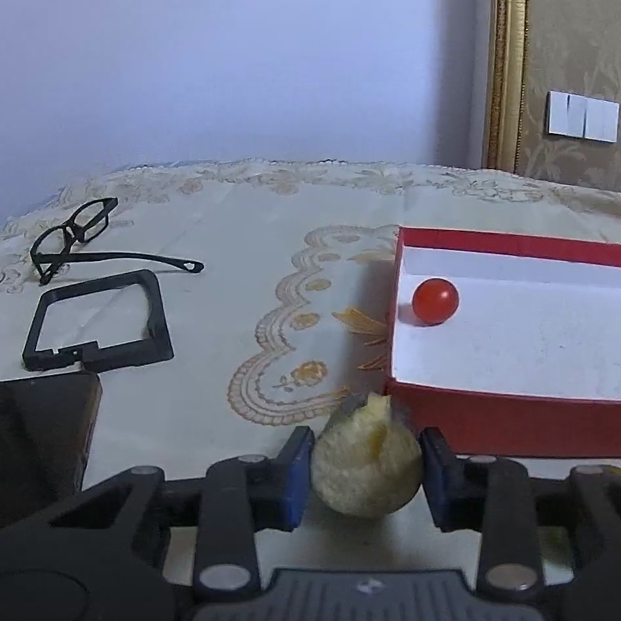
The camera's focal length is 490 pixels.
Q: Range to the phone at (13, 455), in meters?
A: Depth: 0.160 m.
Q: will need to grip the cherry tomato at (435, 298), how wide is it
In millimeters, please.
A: 27 mm wide.
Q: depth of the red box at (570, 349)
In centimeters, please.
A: That's 26.6 cm.
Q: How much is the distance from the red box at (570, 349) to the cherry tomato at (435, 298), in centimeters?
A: roughly 8.5 cm
